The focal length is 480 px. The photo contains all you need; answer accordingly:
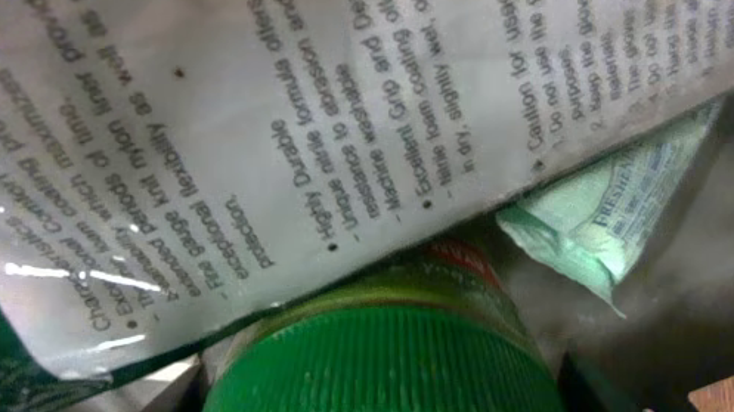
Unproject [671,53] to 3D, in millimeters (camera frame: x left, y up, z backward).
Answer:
(-48, 24, -74)

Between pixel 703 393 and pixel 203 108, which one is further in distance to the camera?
pixel 703 393

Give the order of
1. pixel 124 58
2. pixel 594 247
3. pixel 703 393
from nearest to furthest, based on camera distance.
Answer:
pixel 124 58 < pixel 594 247 < pixel 703 393

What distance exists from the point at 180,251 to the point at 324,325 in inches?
0.91

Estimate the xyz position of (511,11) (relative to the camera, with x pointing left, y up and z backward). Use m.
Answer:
(-0.020, 0.027, -0.066)

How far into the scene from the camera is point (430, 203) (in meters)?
0.074

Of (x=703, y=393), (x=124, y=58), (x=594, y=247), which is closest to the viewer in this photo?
(x=124, y=58)

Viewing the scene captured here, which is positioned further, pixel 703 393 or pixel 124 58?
pixel 703 393

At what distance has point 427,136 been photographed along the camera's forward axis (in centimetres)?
7.0

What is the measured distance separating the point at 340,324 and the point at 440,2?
47 mm

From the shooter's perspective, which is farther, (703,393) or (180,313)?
(703,393)

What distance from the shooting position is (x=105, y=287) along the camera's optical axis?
2.74 inches

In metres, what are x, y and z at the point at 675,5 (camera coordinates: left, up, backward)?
(-0.047, 0.030, -0.071)

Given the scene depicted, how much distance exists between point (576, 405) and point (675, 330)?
0.292 ft

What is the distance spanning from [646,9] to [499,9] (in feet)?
0.079

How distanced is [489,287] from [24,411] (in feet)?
0.274

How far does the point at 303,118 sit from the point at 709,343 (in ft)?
0.472

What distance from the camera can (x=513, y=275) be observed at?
0.137 metres

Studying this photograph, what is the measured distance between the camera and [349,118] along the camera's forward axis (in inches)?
2.62

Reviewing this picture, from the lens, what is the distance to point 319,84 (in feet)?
0.210

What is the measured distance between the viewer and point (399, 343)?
67 millimetres

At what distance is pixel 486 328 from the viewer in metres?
0.075

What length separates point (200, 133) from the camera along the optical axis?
0.207 feet
